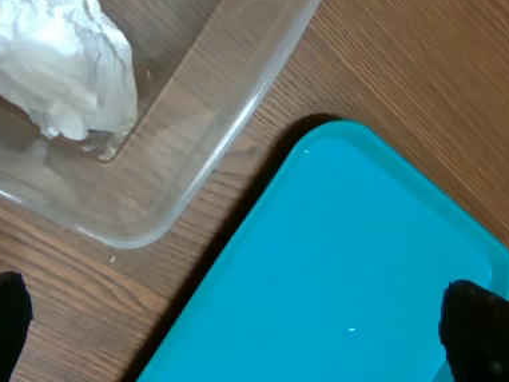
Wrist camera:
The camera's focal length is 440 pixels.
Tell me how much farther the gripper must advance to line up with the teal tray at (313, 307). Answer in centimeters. Roughly 18.3 centimeters.
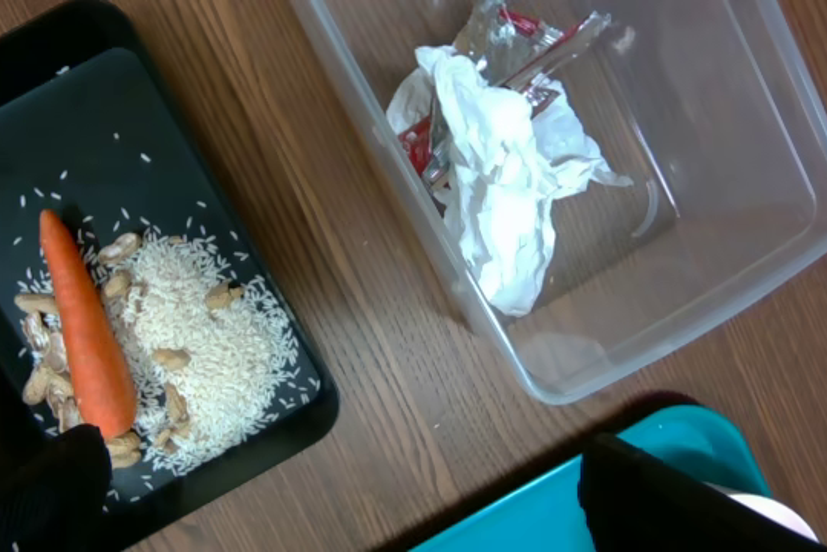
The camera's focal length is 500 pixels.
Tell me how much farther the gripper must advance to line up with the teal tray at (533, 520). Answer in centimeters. Roughly 15.6 centimeters.
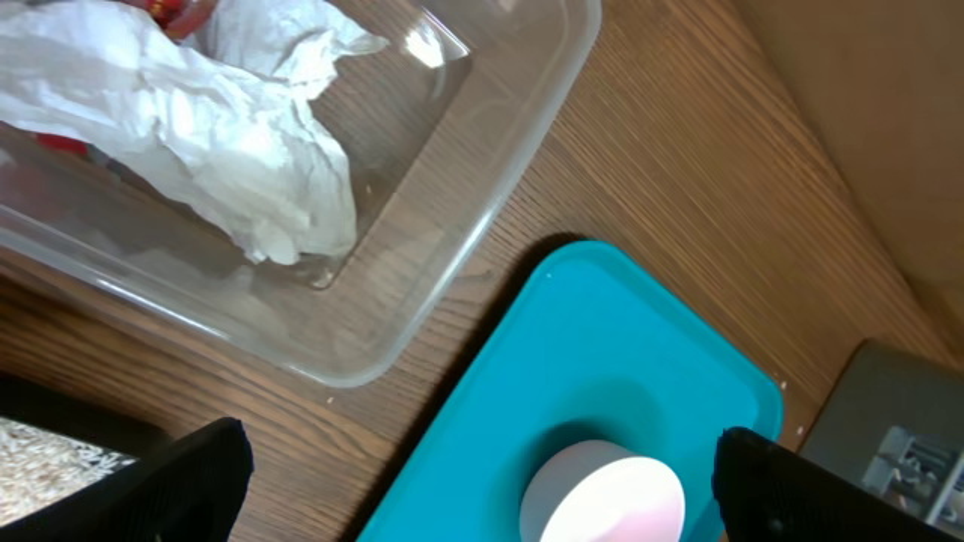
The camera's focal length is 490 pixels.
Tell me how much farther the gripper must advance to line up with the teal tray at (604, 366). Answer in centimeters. Roughly 21.5 centimeters.
